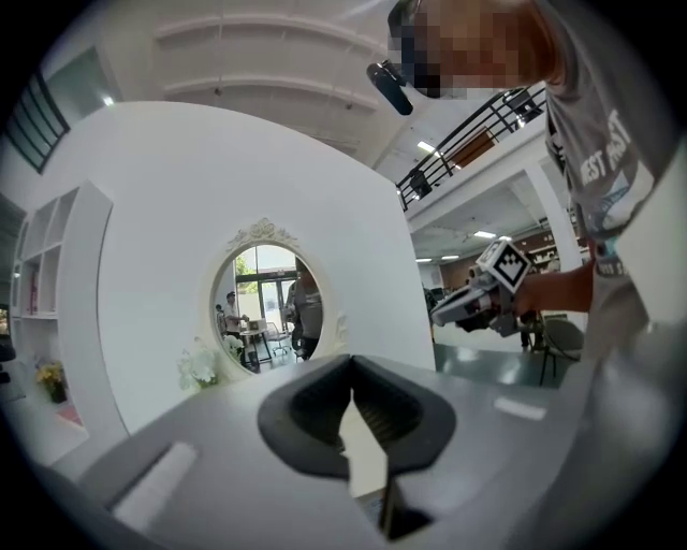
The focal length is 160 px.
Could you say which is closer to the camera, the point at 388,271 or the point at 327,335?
the point at 327,335

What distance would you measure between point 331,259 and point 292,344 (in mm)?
452

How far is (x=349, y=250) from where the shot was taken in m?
0.879

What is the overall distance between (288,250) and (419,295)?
0.887 meters

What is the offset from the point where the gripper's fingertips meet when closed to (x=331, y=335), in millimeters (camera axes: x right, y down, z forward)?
(-86, 217, 628)

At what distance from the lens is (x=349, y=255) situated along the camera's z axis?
2.867 ft

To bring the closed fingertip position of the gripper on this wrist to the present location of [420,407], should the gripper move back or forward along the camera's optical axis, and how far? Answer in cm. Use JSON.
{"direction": "back", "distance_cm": 5.4}

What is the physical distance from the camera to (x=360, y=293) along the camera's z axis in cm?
85.6

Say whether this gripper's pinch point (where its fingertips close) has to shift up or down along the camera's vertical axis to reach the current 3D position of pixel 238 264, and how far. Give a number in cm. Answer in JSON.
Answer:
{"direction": "up", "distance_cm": 11.4}

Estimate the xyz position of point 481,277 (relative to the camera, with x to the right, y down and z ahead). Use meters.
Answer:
(0.244, -0.001, 0.247)

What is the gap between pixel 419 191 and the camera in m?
3.263

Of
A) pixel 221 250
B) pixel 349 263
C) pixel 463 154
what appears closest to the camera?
pixel 221 250

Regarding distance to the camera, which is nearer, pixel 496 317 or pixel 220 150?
pixel 496 317

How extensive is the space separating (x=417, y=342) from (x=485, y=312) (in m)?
0.854

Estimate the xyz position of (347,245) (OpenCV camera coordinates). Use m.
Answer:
(-0.002, -0.182, 0.880)

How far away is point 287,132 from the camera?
2.813ft

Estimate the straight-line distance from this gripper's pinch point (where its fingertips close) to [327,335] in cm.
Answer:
66.6

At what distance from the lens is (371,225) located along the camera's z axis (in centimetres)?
99.7

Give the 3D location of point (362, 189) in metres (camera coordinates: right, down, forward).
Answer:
(0.101, -0.611, 1.029)

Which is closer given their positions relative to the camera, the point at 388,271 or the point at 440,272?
the point at 388,271

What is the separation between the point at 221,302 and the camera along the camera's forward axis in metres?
0.583

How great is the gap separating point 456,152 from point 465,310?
3722mm

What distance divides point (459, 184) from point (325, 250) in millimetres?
2993

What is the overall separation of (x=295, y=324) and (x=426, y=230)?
145.62 inches

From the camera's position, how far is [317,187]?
868mm

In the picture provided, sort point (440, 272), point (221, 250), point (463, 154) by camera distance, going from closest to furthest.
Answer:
point (221, 250)
point (463, 154)
point (440, 272)

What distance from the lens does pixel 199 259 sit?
21.92 inches
